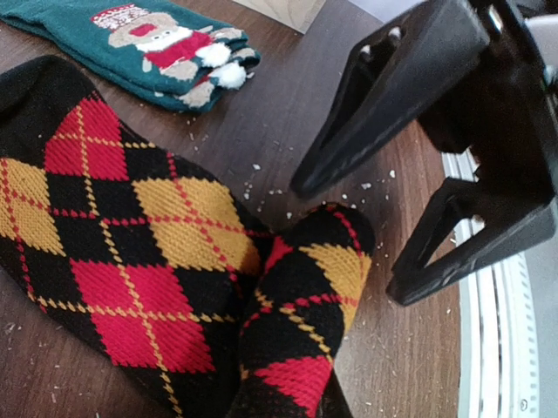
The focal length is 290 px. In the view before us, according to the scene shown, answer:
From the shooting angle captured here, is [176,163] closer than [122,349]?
No

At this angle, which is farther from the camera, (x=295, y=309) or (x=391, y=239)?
(x=391, y=239)

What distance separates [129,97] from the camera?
12.7 centimetres

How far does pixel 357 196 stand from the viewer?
16.5 cm

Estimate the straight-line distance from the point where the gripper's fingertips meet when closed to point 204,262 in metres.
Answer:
0.047

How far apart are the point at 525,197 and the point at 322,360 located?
0.337 ft

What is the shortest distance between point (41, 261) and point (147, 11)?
0.560 feet

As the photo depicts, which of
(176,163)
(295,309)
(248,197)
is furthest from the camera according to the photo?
(248,197)

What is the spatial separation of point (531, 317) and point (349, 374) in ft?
0.757

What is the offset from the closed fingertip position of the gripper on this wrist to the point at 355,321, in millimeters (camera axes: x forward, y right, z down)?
(34, 31, -4)

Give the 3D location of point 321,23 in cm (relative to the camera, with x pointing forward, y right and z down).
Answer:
(27.7, 3.8, -21.7)

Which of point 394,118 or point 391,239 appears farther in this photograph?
point 391,239

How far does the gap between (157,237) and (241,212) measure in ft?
0.107

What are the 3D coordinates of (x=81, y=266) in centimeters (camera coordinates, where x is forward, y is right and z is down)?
(7.9, -6.8, 1.6)

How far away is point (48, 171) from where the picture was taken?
0.085m

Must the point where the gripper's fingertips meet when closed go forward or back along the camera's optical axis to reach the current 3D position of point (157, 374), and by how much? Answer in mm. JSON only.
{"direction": "back", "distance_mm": 17}

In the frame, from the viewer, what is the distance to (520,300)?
0.206 m

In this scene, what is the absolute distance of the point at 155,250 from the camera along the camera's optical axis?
3.55 inches

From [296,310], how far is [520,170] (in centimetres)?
10.3

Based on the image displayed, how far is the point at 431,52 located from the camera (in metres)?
0.064

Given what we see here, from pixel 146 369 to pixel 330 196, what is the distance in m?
0.120

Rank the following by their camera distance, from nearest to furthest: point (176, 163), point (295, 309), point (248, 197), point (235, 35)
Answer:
point (295, 309)
point (176, 163)
point (248, 197)
point (235, 35)

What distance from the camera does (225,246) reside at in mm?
99

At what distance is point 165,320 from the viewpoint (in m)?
0.083

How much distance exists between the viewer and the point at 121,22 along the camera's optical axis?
0.439 feet

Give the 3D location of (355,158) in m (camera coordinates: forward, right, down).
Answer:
(0.080, 0.019, -0.017)

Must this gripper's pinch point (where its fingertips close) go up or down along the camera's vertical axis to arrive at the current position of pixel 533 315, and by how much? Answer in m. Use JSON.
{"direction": "down", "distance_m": 0.045}
